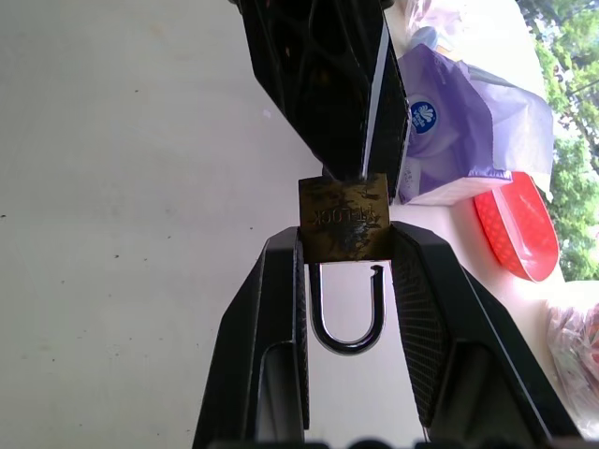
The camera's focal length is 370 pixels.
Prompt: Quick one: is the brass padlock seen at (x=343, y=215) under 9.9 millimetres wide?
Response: no

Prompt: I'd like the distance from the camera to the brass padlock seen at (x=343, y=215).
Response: 99 millimetres

